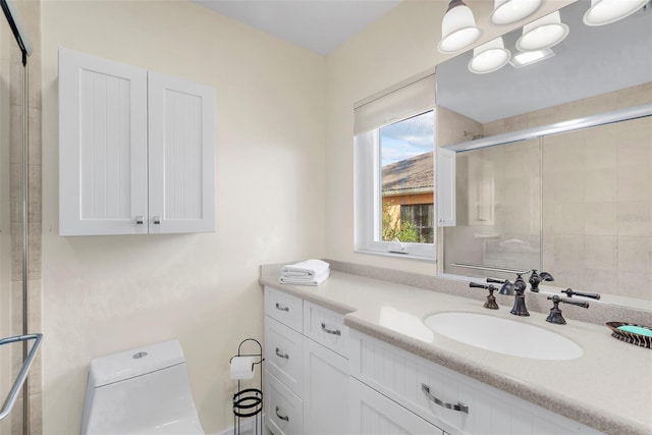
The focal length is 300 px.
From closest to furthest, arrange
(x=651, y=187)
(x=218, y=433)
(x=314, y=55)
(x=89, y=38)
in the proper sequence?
1. (x=651, y=187)
2. (x=89, y=38)
3. (x=218, y=433)
4. (x=314, y=55)

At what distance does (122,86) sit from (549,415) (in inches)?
73.0

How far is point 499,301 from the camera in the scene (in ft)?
4.33

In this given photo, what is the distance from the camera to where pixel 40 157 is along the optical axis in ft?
4.40

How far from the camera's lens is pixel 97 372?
4.43 feet

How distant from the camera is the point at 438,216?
5.28 feet

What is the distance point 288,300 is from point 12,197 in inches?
49.8

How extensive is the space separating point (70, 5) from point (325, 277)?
6.10 feet

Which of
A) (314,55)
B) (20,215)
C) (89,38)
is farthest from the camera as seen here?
(314,55)

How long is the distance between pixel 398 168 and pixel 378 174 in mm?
189

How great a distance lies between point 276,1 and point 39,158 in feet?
4.78

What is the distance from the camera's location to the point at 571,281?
1.15 metres

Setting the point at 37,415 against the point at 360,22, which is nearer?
the point at 37,415

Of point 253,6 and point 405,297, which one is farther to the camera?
point 253,6

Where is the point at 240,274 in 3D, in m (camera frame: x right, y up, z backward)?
(-0.54, -0.36, -1.92)

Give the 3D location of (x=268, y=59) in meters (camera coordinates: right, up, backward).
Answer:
(-0.39, 1.07, -2.06)

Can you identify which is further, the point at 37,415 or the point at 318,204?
the point at 318,204

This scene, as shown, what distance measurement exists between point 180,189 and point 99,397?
3.15ft

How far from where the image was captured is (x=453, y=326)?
124 cm

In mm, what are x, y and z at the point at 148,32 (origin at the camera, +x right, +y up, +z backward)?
(-950, 991, -1627)

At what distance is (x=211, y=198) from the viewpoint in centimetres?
156

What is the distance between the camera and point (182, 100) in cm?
149

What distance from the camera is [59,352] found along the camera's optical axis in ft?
4.57
